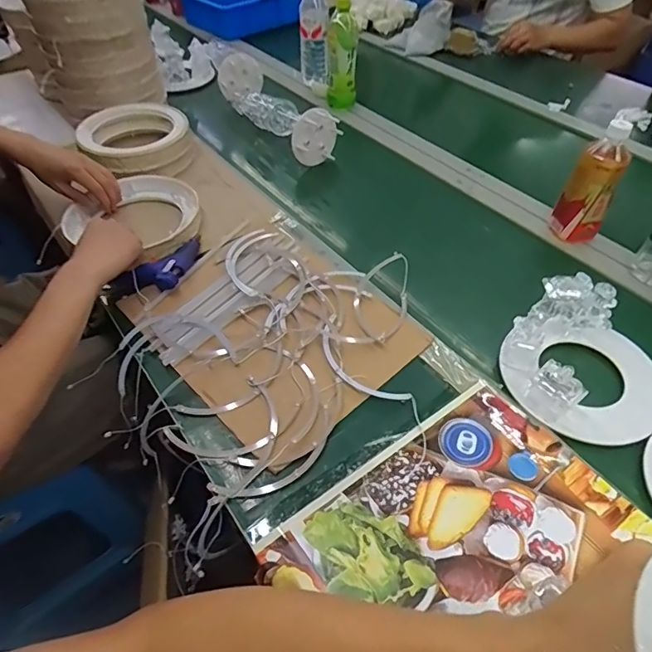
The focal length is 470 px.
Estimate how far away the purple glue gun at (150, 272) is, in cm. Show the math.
Endpoints: (103, 299), (199, 251)
Physical span ≈ 16.0 cm
Span in the image = √((199 - 103)² + (299 - 251)²) = 107 px
Distance from the camera = focal length × physical span / span in the image = 470 × 16.0 / 107 = 70.3 cm
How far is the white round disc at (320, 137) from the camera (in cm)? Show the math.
Endpoints: (315, 107), (315, 165)
Physical span ≈ 11.3 cm
Span in the image = 165 - 107 = 58 px
Distance from the camera = focal length × physical span / span in the image = 470 × 11.3 / 58 = 91.6 cm
